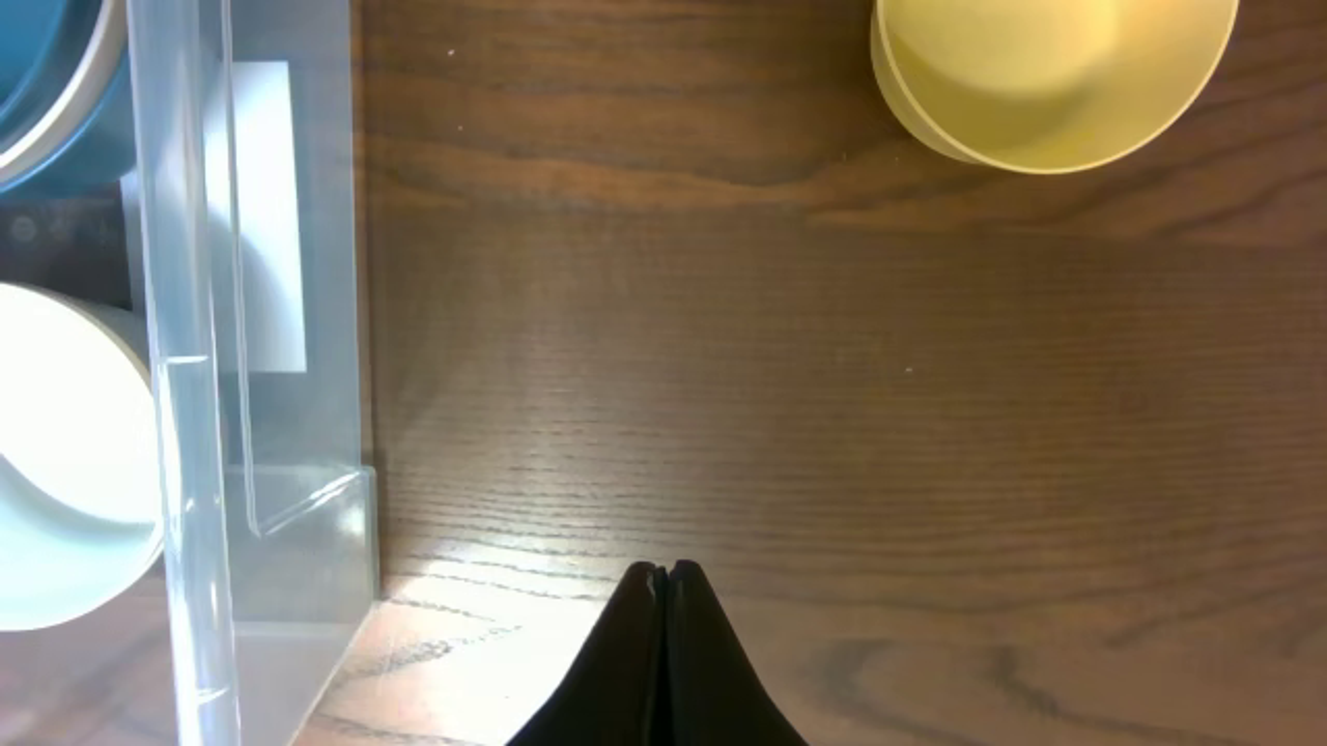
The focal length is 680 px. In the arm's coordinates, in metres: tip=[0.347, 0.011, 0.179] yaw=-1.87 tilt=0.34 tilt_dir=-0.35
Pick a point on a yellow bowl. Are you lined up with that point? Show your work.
Yellow bowl: pixel (1033, 83)
Where the gripper would land: (651, 414)
Gap right in the image ≈ 0.151 m
Gap up in the image ≈ 0.135 m
Image right, in the arm's axes = (cos(yaw), sin(yaw)) = (cos(-1.87), sin(-1.87)) = (-0.295, -0.956)
Image up, in the arm's axes = (-sin(yaw), cos(yaw)) = (0.956, -0.295)
Move = gap right × image right + gap up × image up = 0.151 × (-0.295, -0.956) + 0.135 × (0.956, -0.295) = (0.085, -0.184) m
Goal = tip + move = (0.347, 0.011) + (0.085, -0.184) = (0.432, -0.173) m
Distance to move = √(0.085² + (-0.184)²) = 0.203 m
Lined up (within 0.02 m)? 0.203 ≥ 0.02, so no
